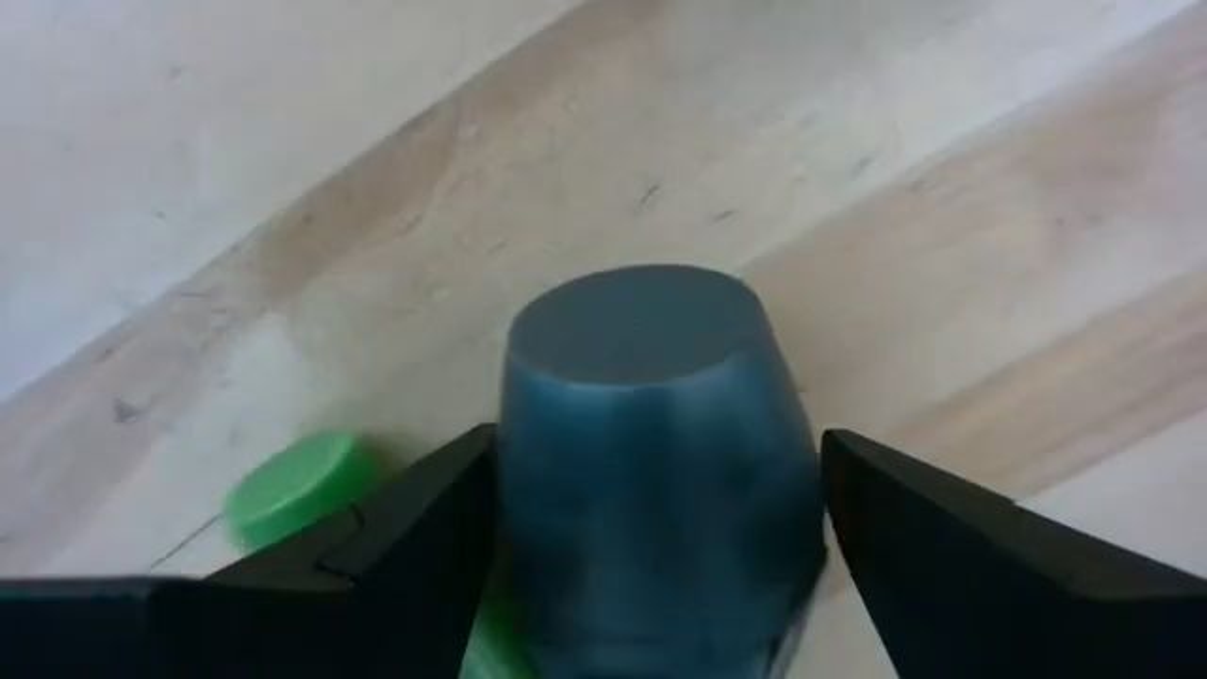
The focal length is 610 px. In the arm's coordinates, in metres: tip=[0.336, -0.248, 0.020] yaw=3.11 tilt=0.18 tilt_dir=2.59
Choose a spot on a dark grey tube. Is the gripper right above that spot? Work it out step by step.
Dark grey tube: pixel (651, 474)
Spot straight below the gripper: (665, 450)
Gap right in the image ≈ -0.007 m
Gap up in the image ≈ 0.013 m (measured parallel to the ground, though from here the point appears below the landing spot)
Image right, in the arm's axes = (cos(yaw), sin(yaw)) = (cos(3.11), sin(3.11)) = (-1.000, 0.032)
Image up, in the arm's axes = (-sin(yaw), cos(yaw)) = (-0.032, -1.000)
Move = gap right · image right + gap up · image up = -0.007 · (-1.000, 0.032) + 0.013 · (-0.032, -1.000) = (0.007, -0.013) m
Goal = tip + move = (0.336, -0.248) + (0.007, -0.013) = (0.343, -0.261) m
Distance to move = √(0.007² + (-0.013)²) = 0.015 m
Lined up (within 0.02 m)? 0.015 < 0.02, so yes
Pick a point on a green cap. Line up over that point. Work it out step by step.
Green cap: pixel (298, 489)
Spot straight below the gripper: (665, 450)
Gap right in the image ≈ -0.060 m
Gap up in the image ≈ 0.002 m
Image right, in the arm's axes = (cos(yaw), sin(yaw)) = (cos(3.11), sin(3.11)) = (-1.000, 0.032)
Image up, in the arm's axes = (-sin(yaw), cos(yaw)) = (-0.032, -1.000)
Move = gap right · image right + gap up · image up = -0.060 · (-1.000, 0.032) + 0.002 · (-0.032, -1.000) = (0.060, -0.004) m
Goal = tip + move = (0.336, -0.248) + (0.060, -0.004) = (0.396, -0.252) m
Distance to move = √(0.060² + (-0.004)²) = 0.060 m
Lined up before the move (within 0.02 m)? 0.060 ≥ 0.02, so no
